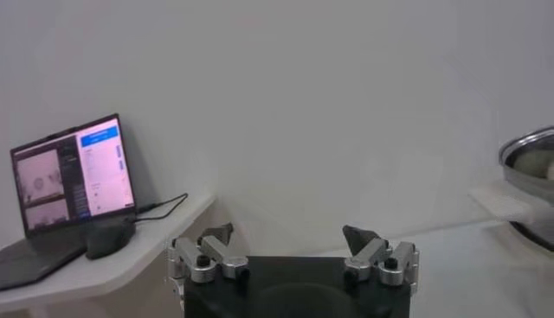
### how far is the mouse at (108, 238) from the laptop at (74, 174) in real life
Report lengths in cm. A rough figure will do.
Measured point to point, the laptop at (74, 174) and the mouse at (108, 238) are 33 cm apart.

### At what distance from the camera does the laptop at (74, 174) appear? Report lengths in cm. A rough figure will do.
From the lens, the laptop at (74, 174) is about 70 cm away.

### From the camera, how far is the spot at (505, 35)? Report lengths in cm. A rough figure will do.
The spot at (505, 35) is at a depth of 52 cm.

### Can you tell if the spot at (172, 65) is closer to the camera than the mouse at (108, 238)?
no

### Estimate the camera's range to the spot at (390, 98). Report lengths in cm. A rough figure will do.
The spot at (390, 98) is at a depth of 58 cm.

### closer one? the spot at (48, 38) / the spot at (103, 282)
Depth-wise, of the spot at (48, 38) and the spot at (103, 282), the nearer is the spot at (103, 282).

